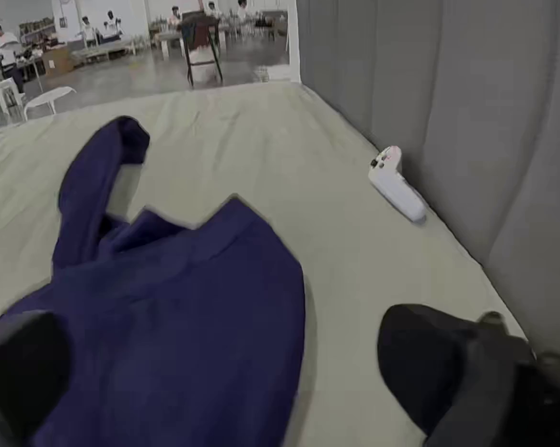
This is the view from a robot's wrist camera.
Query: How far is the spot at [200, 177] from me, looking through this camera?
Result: 415 millimeters.
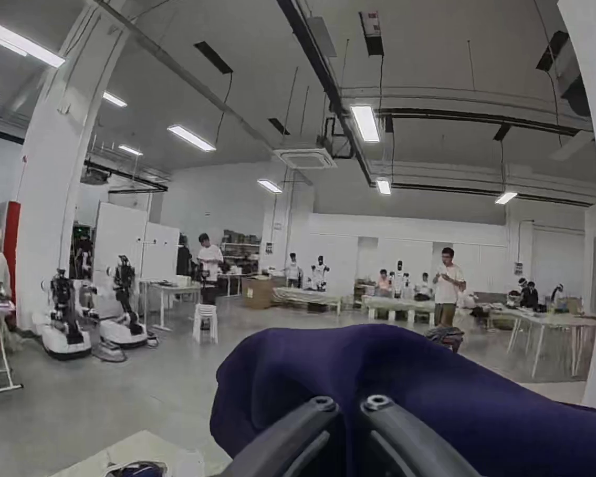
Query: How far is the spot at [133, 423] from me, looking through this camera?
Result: 1811 millimeters.
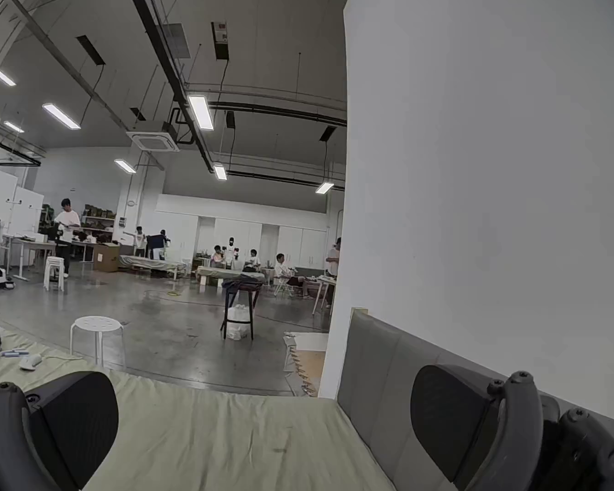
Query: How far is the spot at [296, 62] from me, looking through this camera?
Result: 5057 millimeters.
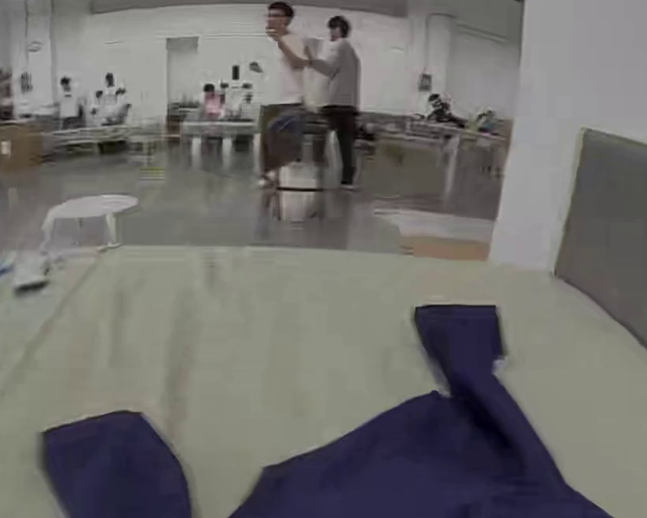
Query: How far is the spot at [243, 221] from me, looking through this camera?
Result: 3155 millimeters.
